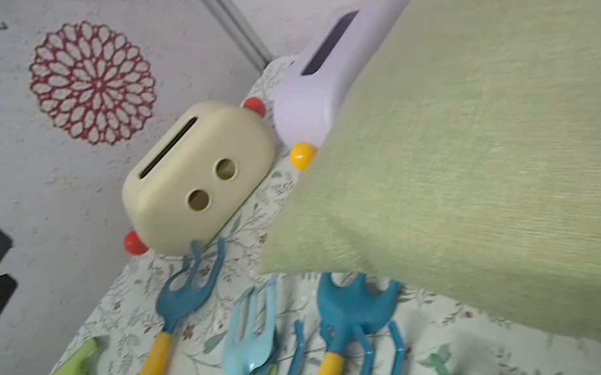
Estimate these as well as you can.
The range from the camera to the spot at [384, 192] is 27.0 centimetres.
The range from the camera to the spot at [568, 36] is 22.5 centimetres.
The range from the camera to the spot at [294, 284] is 46.3 centimetres.
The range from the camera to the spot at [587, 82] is 20.6 centimetres.
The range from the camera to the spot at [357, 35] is 47.3 centimetres.
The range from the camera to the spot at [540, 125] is 21.4 centimetres.
